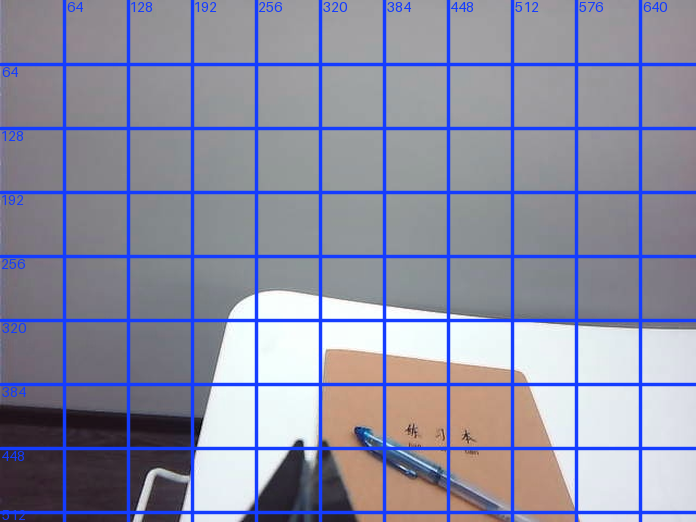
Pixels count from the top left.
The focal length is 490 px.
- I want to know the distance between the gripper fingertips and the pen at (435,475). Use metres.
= 0.270
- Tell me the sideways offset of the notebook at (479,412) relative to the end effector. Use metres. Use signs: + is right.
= 0.105
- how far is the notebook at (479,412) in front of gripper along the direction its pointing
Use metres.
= 0.226
